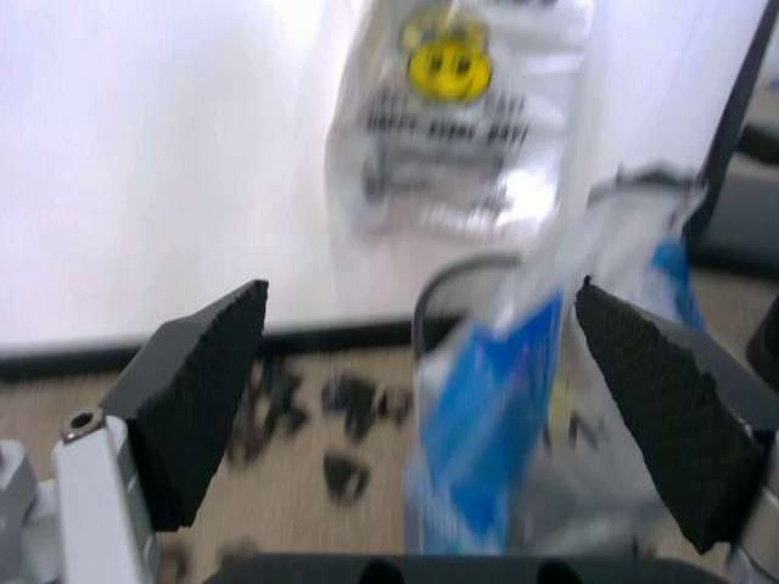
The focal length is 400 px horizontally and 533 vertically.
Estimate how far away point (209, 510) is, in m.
0.492
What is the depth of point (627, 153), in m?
0.639
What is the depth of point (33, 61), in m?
0.430
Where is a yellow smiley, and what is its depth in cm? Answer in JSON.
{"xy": [450, 69], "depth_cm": 49.1}
